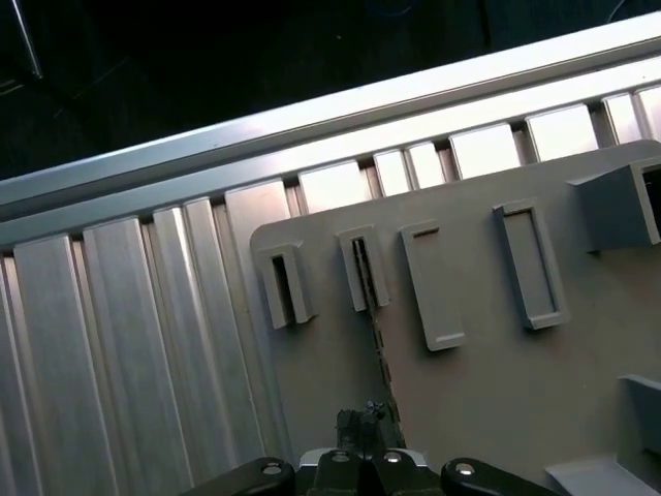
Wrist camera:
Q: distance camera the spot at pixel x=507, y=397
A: about 0.192 m
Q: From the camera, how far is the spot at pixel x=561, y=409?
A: about 0.190 m
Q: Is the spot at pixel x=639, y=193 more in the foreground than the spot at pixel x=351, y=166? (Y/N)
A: Y
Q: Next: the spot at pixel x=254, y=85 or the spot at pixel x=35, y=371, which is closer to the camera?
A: the spot at pixel x=35, y=371
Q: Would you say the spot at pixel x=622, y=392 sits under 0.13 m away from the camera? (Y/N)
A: N
